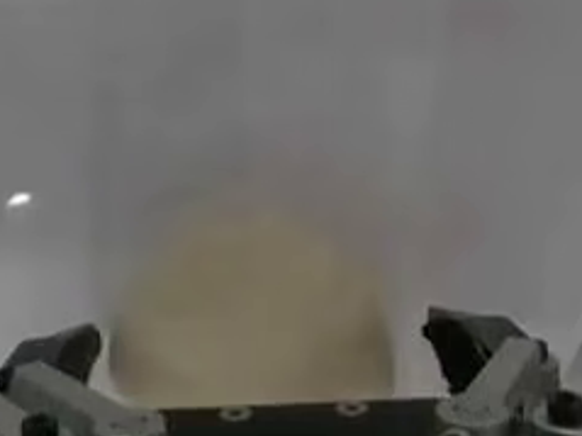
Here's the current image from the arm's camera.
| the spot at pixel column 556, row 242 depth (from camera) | 0.249 metres |
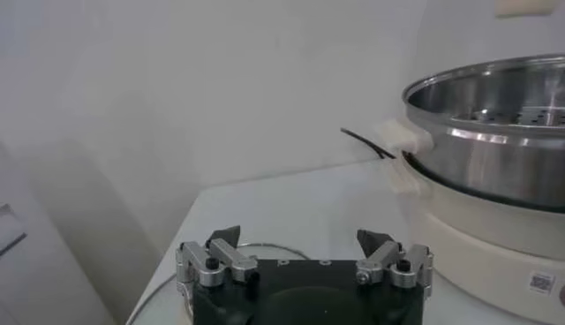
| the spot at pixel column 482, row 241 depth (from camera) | 0.307 metres |
